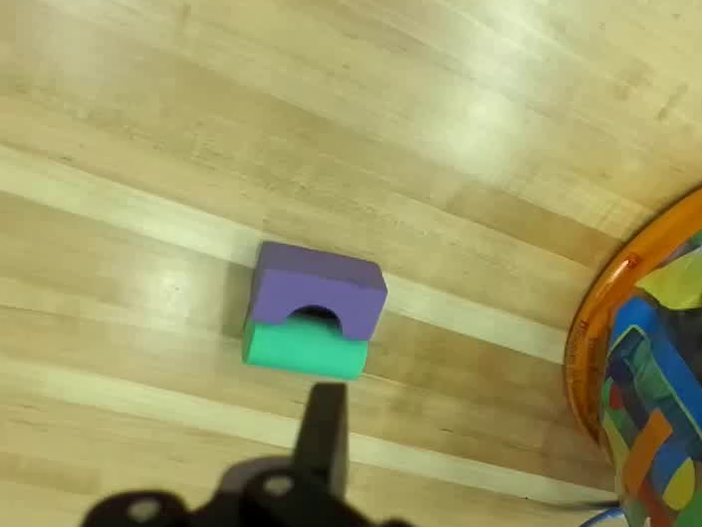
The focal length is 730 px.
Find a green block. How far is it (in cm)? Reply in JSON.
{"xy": [301, 346], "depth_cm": 44.5}
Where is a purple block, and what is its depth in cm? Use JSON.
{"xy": [306, 279], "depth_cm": 42.4}
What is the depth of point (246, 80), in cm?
39.2
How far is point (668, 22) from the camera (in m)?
0.428
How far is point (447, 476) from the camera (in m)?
0.585
